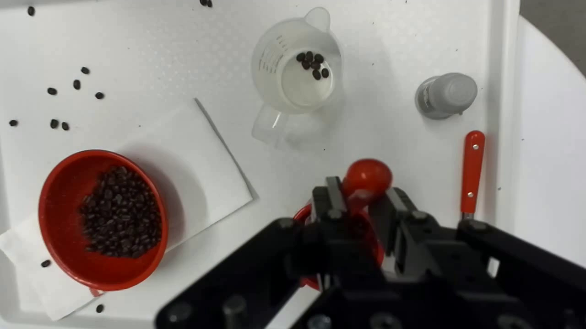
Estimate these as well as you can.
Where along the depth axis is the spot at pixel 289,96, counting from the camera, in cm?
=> The depth is 38.1 cm.
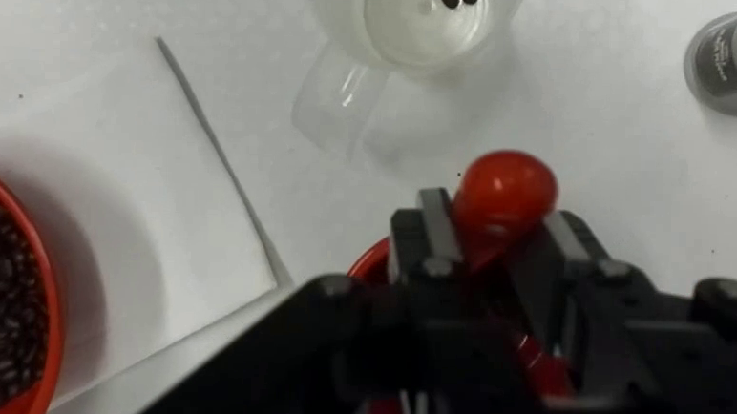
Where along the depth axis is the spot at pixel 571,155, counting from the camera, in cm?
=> The depth is 32.2 cm.
